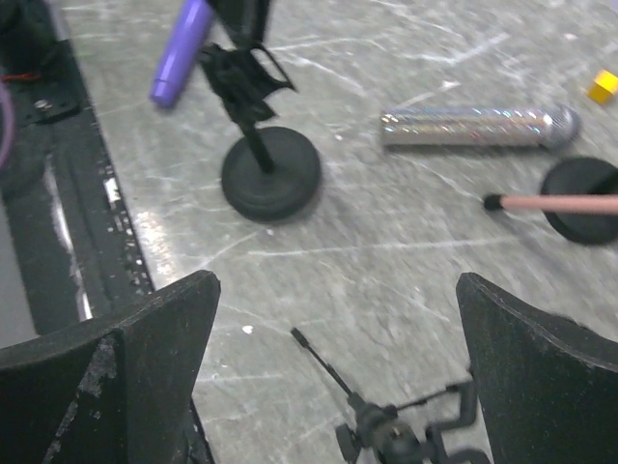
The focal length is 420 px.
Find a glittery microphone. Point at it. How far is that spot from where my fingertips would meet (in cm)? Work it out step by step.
Where the fingertips would meet: at (334, 283), depth ≈ 14.9 cm
Glittery microphone: at (412, 126), depth ≈ 47.9 cm
Ahead = object depth - fingertip depth = 47.9 - 14.9 = 33.0 cm
Right of the fingertips ≈ 7.7 cm
Down from the fingertips ≈ -13.7 cm
Distance = √(ahead² + right² + down²) = √(33.0² + 7.7² + (-13.7)²) = 36.6 cm
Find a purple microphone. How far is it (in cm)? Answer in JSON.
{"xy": [193, 24], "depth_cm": 52.2}
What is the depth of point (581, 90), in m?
0.55
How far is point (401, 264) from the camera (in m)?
0.46
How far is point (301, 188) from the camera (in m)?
0.47
